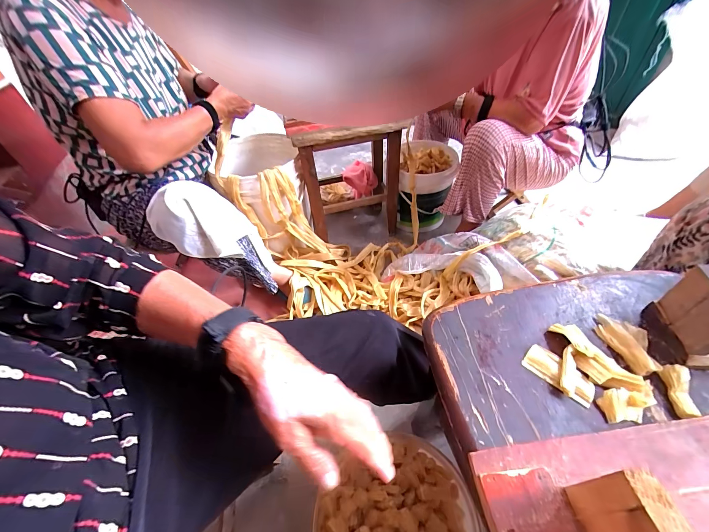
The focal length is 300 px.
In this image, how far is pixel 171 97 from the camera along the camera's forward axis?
0.75 meters

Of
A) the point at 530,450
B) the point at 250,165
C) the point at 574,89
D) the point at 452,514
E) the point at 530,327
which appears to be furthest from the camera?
the point at 250,165

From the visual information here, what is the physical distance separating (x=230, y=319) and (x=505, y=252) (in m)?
0.72

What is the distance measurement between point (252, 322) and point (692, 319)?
496 mm

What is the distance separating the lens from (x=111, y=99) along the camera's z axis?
0.55 metres

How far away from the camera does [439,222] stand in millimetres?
1127

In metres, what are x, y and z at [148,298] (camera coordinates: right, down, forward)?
(-0.192, 0.030, 0.280)

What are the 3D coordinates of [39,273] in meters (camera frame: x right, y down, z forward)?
(-0.252, 0.006, 0.240)

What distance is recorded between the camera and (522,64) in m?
0.80

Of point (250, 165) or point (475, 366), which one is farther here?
point (250, 165)

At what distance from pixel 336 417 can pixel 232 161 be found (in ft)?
3.44

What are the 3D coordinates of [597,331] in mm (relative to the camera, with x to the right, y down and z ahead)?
(319, 87, 394)

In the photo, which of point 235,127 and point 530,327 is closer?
point 530,327

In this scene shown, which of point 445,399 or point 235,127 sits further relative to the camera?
point 235,127

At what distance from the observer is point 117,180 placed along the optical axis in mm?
720

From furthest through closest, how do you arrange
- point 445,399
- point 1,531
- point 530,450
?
point 445,399 → point 530,450 → point 1,531

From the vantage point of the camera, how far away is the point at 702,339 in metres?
0.34

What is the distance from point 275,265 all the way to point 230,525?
23.30 inches

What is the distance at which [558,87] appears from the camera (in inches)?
29.89

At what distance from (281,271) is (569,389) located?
74.6 cm

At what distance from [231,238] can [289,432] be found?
20.26 inches

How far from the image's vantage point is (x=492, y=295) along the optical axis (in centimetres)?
43.9

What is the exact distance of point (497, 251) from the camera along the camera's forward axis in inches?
30.91
